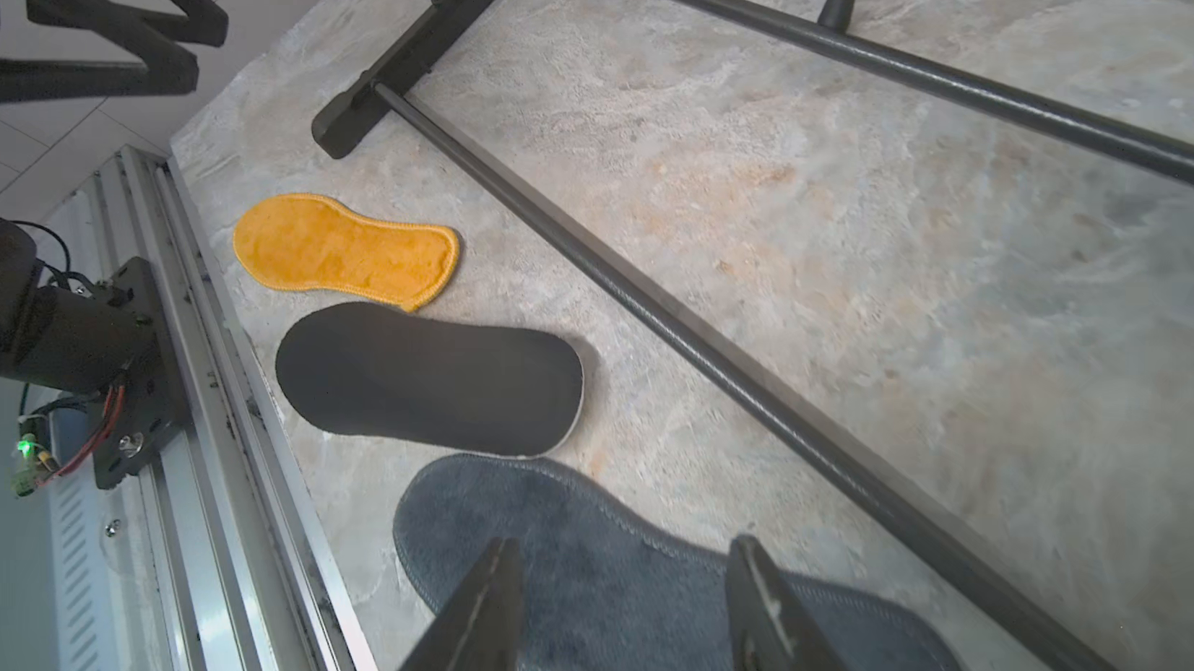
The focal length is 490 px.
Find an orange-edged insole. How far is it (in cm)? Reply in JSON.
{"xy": [305, 243], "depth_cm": 38.6}
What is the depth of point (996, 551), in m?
0.185
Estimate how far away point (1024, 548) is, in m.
0.183
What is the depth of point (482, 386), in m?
0.275
